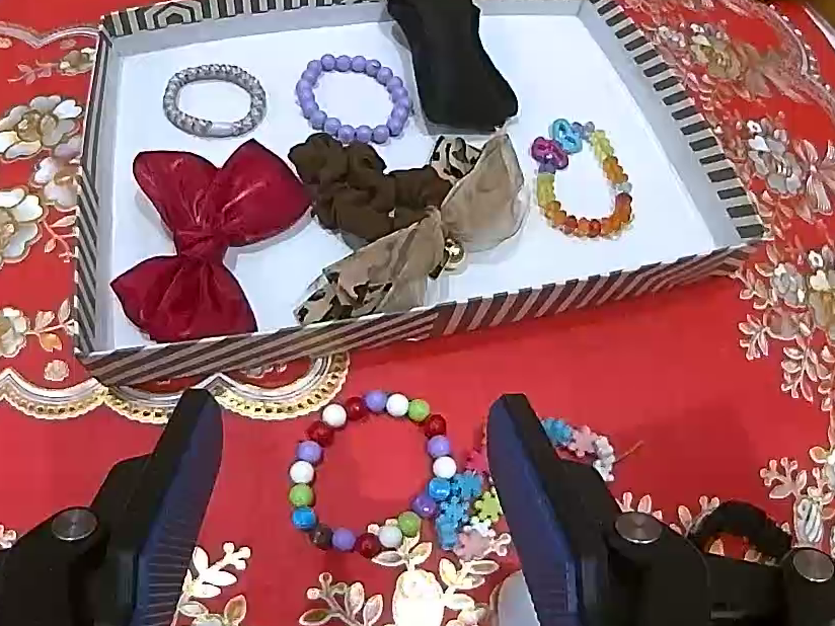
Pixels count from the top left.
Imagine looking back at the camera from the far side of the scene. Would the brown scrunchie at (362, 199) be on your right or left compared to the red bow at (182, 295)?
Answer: left
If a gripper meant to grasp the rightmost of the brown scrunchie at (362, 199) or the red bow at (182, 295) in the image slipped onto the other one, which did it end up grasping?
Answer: the red bow
